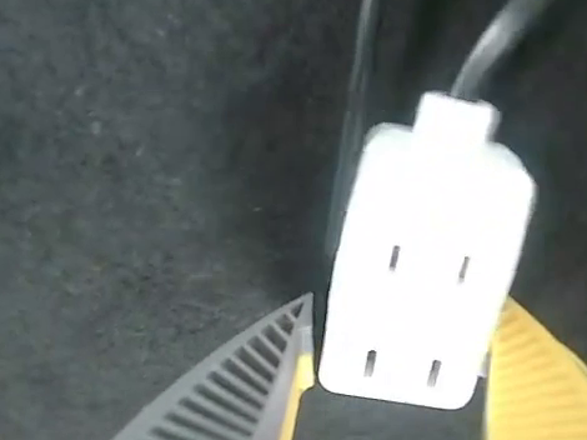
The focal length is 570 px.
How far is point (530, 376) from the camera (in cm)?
9.4
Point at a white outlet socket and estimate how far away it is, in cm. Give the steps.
Pixel: (427, 269)
Endpoints: (391, 400), (465, 103)
Apparent size = sqrt((465 - 391)**2 + (400 - 103)**2) = 306 px
Physical size ~ 5.5 cm
Distance from the camera = focal length * physical size / apparent size = 570 * 5.5 / 306 = 10.2 cm
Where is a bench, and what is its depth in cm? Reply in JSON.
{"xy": [114, 120], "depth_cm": 10.6}
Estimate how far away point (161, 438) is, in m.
0.083
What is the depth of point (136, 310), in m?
0.123
